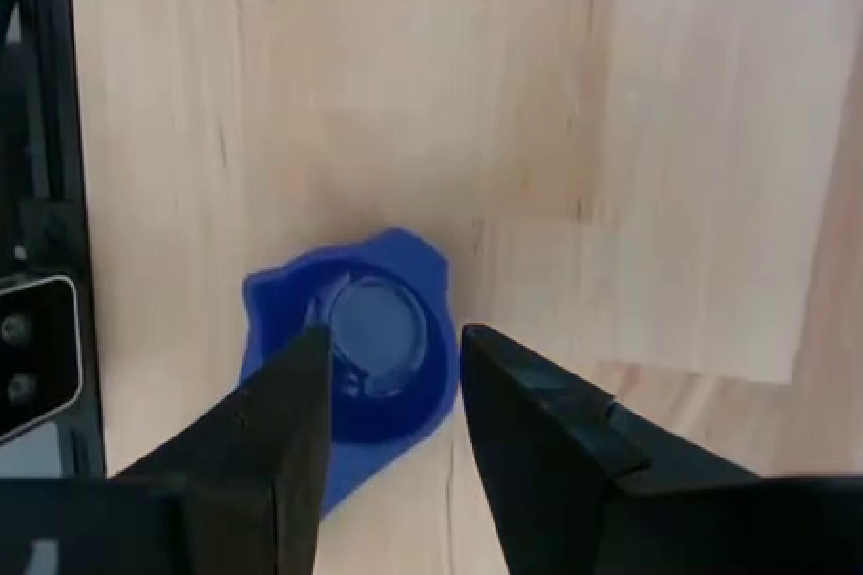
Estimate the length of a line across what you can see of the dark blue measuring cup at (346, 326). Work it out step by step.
Actual span ≈ 5.2 cm
Edges: (302, 255), (417, 439)
Span in pixels = sqrt((417 - 302)^2 + (439 - 255)^2) = 217 px
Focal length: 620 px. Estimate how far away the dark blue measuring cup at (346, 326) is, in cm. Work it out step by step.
Distance from the camera = focal length * actual span / span in pixels = 620 * 5.2 / 217 = 14.9 cm
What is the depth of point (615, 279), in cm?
14.4
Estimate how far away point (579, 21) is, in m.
0.136
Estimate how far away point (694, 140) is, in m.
0.133
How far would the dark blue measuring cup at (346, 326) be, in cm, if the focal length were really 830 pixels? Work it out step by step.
Distance from the camera = focal length * actual span / span in pixels = 830 * 5.2 / 217 = 19.9 cm
